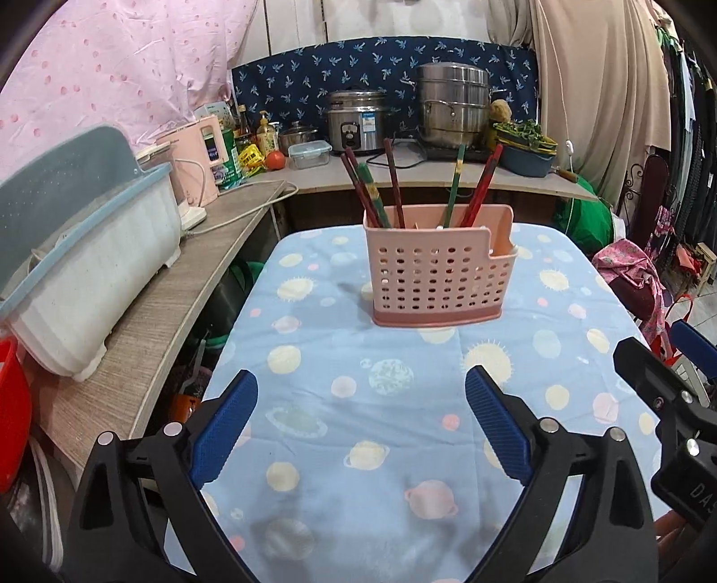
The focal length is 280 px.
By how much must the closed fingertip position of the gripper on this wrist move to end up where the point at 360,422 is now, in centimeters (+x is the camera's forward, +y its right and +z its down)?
(14.1, 0.2, 10.6)

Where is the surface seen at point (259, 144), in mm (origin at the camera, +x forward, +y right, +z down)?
(984, -419, -611)

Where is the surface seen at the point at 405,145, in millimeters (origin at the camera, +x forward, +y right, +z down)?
(1078, 203, -636)

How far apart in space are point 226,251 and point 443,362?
1.300 ft

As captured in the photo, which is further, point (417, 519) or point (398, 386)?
point (398, 386)

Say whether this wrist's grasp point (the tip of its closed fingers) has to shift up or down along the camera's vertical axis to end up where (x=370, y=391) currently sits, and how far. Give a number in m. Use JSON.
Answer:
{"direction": "down", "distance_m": 0.080}

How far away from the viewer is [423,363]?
0.320 m

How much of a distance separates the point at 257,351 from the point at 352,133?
2.775 ft

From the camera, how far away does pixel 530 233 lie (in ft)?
1.731

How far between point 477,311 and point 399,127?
3.713ft

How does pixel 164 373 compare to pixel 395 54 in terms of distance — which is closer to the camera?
pixel 164 373

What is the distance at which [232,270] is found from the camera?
689 mm

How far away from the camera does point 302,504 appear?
8.03 inches

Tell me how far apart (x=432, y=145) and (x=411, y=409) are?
0.914 m

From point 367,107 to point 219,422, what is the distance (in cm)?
104.0

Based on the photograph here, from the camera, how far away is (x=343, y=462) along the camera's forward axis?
238 mm

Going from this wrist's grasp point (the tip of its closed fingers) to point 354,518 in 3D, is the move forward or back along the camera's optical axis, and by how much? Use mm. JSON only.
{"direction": "forward", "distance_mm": 61}

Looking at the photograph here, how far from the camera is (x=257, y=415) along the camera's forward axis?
0.283 m

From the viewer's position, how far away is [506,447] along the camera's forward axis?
7.2 centimetres

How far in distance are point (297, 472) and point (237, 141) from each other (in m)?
1.109

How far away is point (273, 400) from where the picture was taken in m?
0.298

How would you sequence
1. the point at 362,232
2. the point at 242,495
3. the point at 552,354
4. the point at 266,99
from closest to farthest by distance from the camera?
the point at 242,495
the point at 552,354
the point at 362,232
the point at 266,99

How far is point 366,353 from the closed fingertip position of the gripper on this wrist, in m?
0.216

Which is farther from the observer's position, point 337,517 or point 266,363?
point 266,363

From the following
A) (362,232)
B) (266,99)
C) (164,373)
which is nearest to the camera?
(164,373)

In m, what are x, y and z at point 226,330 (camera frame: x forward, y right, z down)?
(0.630, -0.331, 0.100)

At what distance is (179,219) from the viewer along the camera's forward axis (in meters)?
0.426
